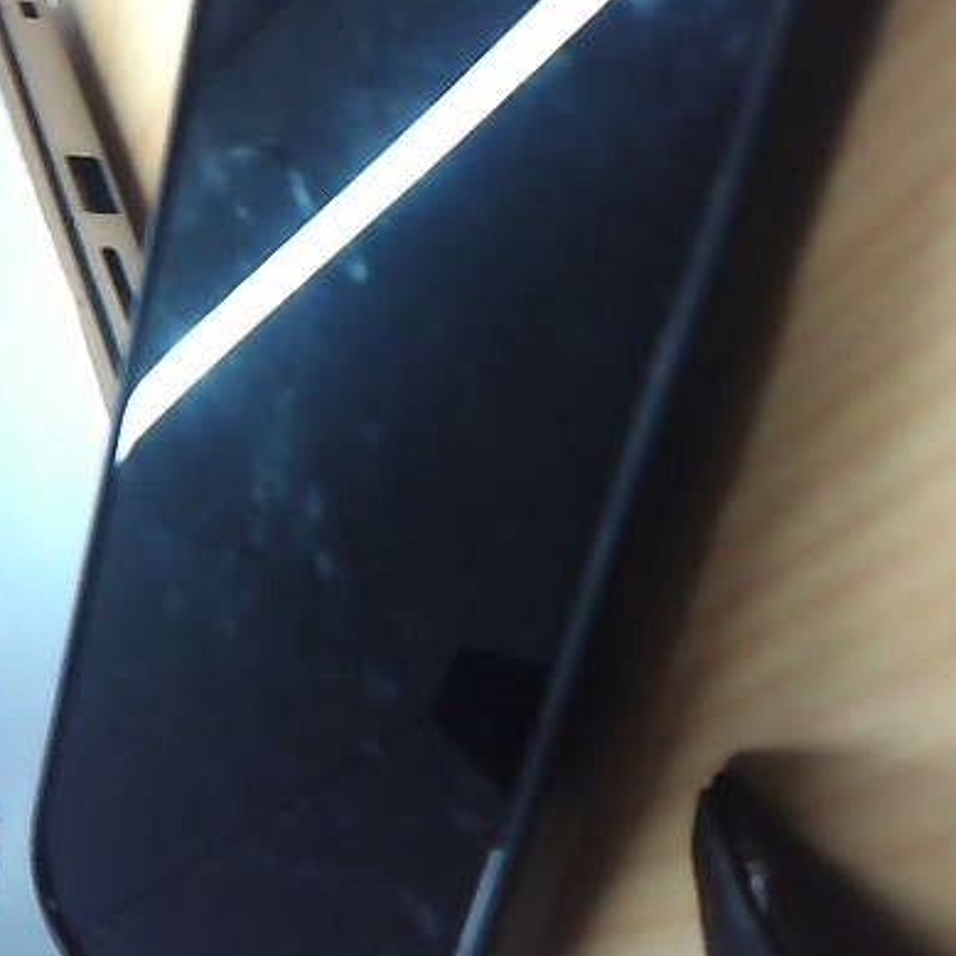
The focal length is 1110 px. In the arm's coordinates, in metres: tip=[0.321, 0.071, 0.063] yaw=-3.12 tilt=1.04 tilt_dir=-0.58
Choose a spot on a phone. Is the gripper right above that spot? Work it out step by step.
Phone: pixel (463, 360)
Where the gripper would land: (456, 785)
Error right in the picture ≈ 0.000 m
Error up in the picture ≈ 0.039 m
Picture right, in the arm's axes = (cos(yaw), sin(yaw)) = (cos(-3.12), sin(-3.12)) = (-1.000, -0.022)
Picture up, in the arm's axes = (-sin(yaw), cos(yaw)) = (0.022, -1.000)
Move = error right × picture right + error up × picture up = 0.000 × (-1.000, -0.022) + 0.039 × (0.022, -1.000) = (0.001, -0.039) m
Goal = tip + move = (0.321, 0.071) + (0.001, -0.039) = (0.322, 0.032) m
Distance to move = √(0.001² + (-0.039)²) = 0.039 m
Lined up (within 0.02 m)? 0.039 ≥ 0.02, so no
